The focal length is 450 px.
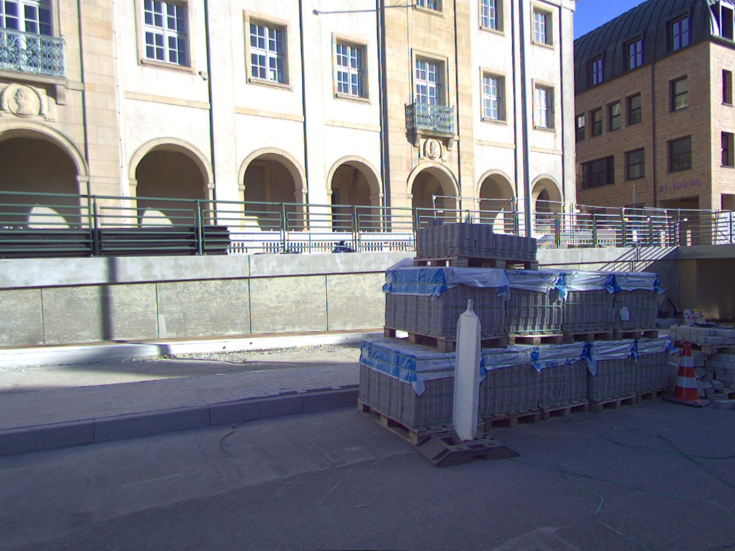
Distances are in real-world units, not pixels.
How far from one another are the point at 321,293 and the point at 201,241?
3155mm

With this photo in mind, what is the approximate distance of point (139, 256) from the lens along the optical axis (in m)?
9.36

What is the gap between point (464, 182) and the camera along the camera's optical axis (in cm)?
2015

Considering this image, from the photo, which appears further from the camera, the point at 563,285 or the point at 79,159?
the point at 79,159

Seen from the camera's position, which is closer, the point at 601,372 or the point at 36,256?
the point at 601,372

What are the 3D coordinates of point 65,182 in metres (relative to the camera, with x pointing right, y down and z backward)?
(-10.19, -3.02, -15.18)

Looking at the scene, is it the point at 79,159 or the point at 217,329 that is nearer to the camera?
the point at 217,329

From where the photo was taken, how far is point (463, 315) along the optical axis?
3.94 metres

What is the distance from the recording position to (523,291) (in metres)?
4.96

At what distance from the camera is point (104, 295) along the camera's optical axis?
9108 mm

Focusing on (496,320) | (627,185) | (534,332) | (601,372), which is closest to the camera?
(496,320)

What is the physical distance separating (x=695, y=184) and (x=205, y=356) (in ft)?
104

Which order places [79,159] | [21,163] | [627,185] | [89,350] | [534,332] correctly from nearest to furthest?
[534,332] < [89,350] < [79,159] < [21,163] < [627,185]

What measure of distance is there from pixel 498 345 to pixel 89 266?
8082mm

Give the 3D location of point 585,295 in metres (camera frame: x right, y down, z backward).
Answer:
(2.56, 0.23, -5.34)

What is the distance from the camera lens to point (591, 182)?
35.8m

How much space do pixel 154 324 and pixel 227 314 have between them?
1.54m

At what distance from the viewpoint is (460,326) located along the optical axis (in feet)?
13.0

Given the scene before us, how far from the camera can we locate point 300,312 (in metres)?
11.3

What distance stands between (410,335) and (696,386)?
4.02 meters

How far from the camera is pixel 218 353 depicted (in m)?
9.34

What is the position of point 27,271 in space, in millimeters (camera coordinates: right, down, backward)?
(-6315, -79, -8360)

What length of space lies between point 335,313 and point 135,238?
4.94 metres
